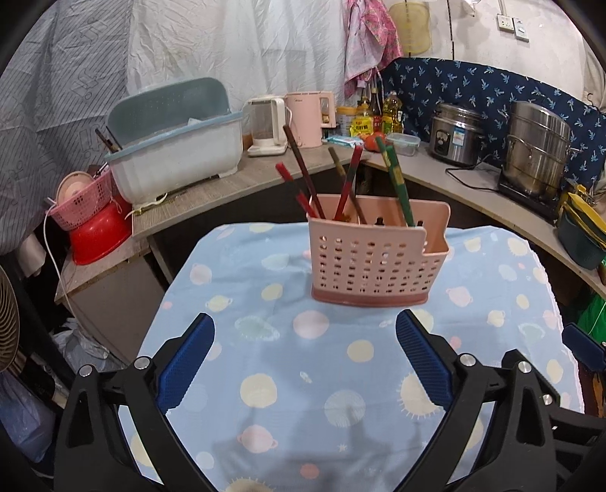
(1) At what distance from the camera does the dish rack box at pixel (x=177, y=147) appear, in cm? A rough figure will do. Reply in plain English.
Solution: The z-distance from the camera to the dish rack box at pixel (x=177, y=147) is 49 centimeters.
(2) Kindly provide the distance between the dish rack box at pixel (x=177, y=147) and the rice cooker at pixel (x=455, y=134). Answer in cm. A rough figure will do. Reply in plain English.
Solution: In the real scene, the dish rack box at pixel (x=177, y=147) and the rice cooker at pixel (x=455, y=134) are separated by 98 centimeters, point to point.
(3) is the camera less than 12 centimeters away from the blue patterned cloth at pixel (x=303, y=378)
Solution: No.
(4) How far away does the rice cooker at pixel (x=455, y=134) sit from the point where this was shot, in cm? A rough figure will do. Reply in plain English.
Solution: Seen from the camera, the rice cooker at pixel (x=455, y=134) lies at a depth of 71 centimeters.
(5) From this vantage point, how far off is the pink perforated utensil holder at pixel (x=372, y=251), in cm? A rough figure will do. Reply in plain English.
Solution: From the viewpoint of this photo, the pink perforated utensil holder at pixel (x=372, y=251) is 27 centimeters away.
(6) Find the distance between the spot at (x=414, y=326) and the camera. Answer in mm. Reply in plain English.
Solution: The spot at (x=414, y=326) sits 92 millimeters from the camera.
